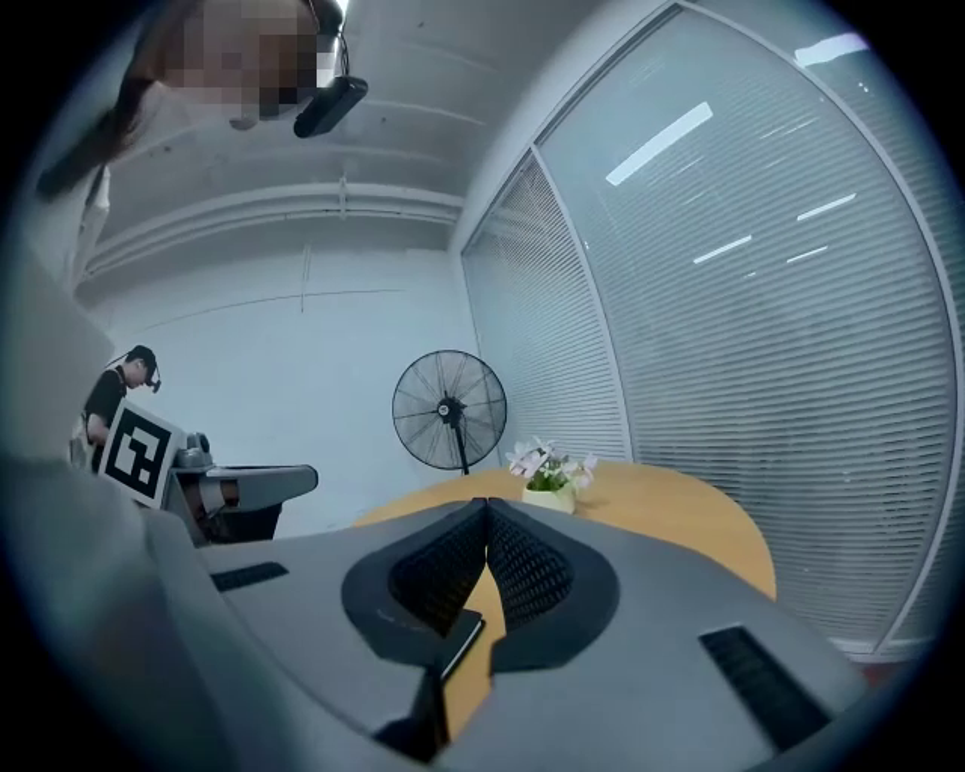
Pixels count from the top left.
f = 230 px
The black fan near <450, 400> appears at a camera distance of 58.0 in.
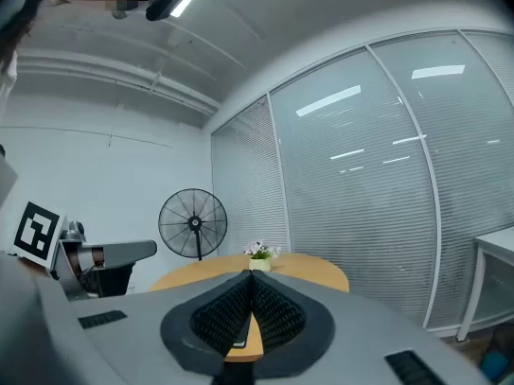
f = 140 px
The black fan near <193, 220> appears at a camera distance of 61.2 in.
